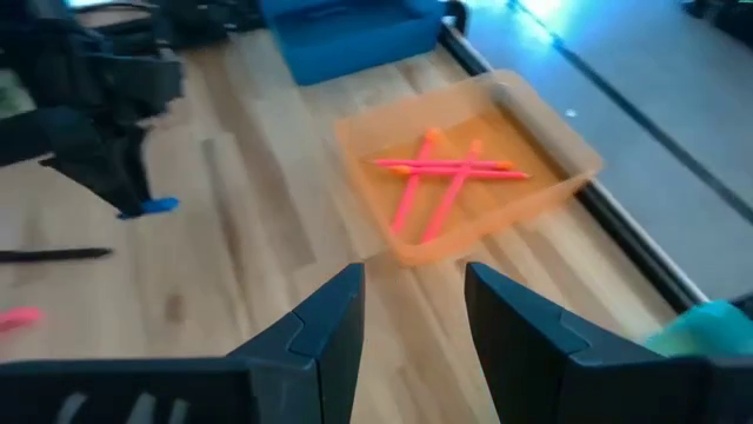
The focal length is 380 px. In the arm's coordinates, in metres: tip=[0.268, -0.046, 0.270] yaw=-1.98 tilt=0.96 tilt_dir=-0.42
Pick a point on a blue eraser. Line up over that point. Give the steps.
Blue eraser: pixel (162, 205)
Going straight down, the gripper lands at: (395, 411)
Error right in the image ≈ -0.220 m
Error up in the image ≈ 0.163 m
Image right, in the arm's axes = (cos(yaw), sin(yaw)) = (cos(-1.98), sin(-1.98)) = (-0.398, -0.917)
Image up, in the arm's axes = (-sin(yaw), cos(yaw)) = (0.917, -0.398)
Move = error right × image right + error up × image up = -0.220 × (-0.398, -0.917) + 0.163 × (0.917, -0.398) = (0.237, 0.137) m
Target = tip + move = (0.268, -0.046) + (0.237, 0.137) = (0.505, 0.091) m
Length of the move = √(0.237² + 0.137²) = 0.274 m
Lined up before the move (within 0.02 m)? 0.274 ≥ 0.02, so no
